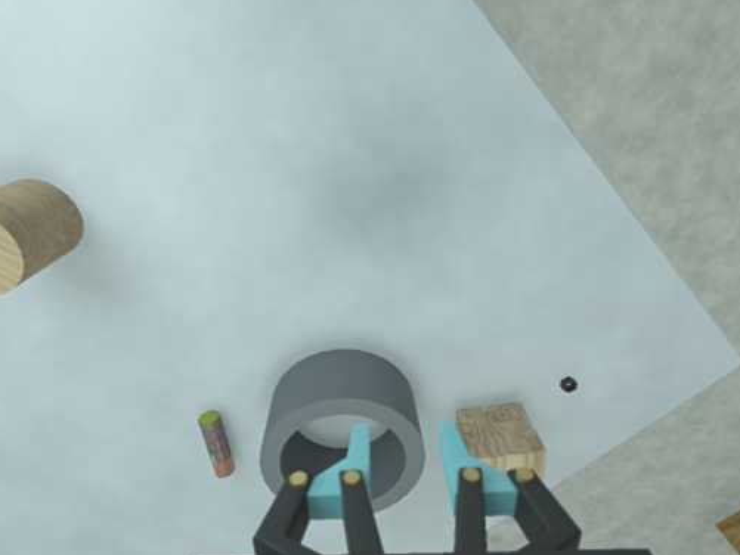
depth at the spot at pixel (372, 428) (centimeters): 31.7
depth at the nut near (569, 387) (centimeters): 30.8
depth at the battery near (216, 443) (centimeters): 29.7
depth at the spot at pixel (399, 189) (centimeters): 24.3
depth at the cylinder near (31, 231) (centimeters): 20.4
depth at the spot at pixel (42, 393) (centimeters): 28.9
